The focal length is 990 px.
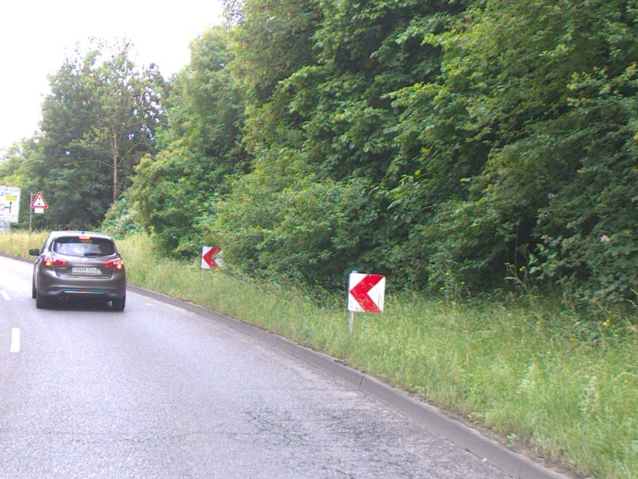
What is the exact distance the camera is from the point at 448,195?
53.9 ft

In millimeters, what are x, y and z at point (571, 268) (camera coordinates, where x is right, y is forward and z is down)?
(3388, 13640, 372)

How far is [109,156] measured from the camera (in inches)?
2637

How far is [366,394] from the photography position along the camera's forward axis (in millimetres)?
10224

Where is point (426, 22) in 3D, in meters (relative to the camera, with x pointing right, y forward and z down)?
(1.82, 17.18, -3.54)

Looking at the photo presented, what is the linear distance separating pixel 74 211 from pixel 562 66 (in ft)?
211

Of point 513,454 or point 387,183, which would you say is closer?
point 513,454

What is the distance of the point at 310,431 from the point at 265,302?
8201 mm

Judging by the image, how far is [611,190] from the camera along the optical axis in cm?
1107

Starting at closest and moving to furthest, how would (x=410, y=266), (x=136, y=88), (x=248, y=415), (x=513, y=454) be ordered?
1. (x=513, y=454)
2. (x=248, y=415)
3. (x=410, y=266)
4. (x=136, y=88)

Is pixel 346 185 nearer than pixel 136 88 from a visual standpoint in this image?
Yes

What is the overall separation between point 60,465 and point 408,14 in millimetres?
13485

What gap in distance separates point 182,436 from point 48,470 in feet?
4.60

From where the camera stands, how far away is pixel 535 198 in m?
13.4

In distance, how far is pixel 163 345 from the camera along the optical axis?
46.0 ft

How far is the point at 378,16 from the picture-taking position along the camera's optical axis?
17.4m

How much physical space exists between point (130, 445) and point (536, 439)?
2.94m

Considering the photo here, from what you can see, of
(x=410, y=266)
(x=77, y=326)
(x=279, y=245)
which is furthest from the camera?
(x=279, y=245)

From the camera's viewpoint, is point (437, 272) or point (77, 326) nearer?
point (437, 272)

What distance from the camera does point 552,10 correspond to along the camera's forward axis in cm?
1116

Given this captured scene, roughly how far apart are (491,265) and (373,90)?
4.89 meters

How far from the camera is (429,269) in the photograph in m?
15.8

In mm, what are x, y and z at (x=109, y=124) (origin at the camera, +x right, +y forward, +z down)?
(-13894, 65297, -7325)
